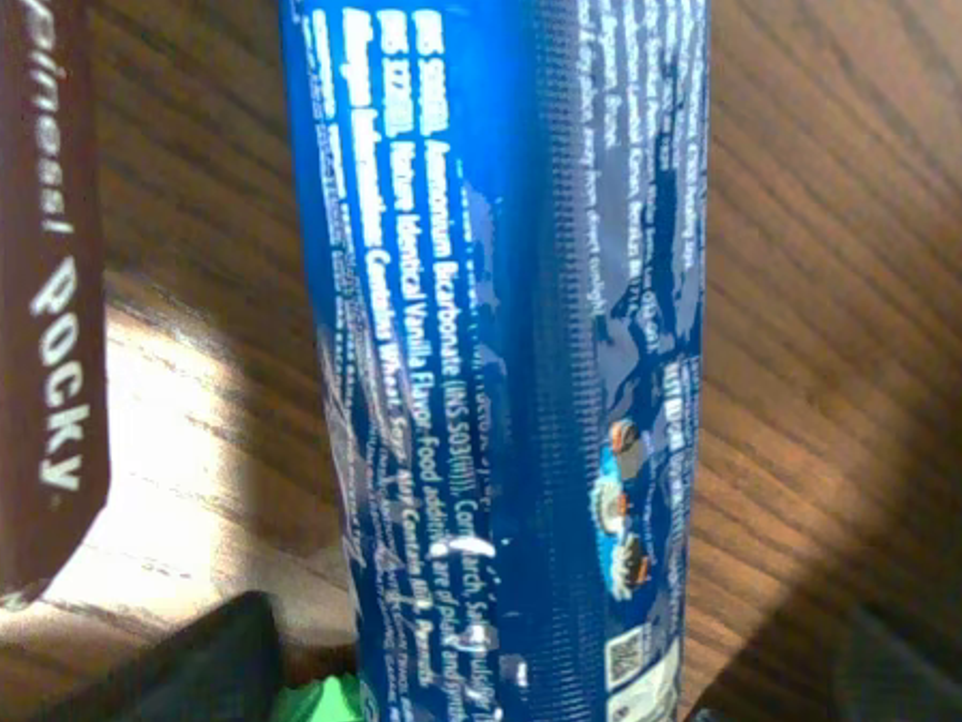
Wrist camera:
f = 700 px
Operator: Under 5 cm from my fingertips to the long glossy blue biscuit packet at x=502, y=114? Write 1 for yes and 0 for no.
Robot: 0
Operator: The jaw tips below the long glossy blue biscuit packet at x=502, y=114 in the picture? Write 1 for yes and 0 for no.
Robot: 1
